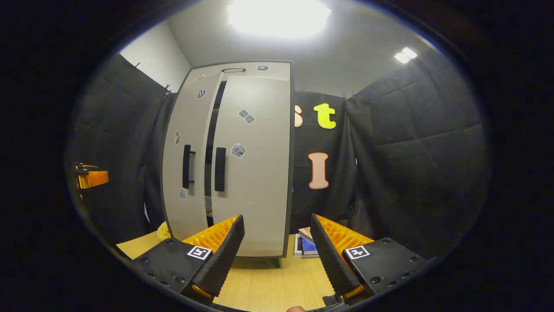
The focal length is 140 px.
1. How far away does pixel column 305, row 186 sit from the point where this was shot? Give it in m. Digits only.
1.090
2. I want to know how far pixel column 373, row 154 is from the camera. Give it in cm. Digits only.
80.1
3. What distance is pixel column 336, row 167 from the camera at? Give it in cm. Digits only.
112.7
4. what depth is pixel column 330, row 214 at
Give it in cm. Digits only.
109.6
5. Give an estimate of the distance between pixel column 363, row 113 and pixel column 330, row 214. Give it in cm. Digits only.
101.7
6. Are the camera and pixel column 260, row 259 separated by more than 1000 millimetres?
no
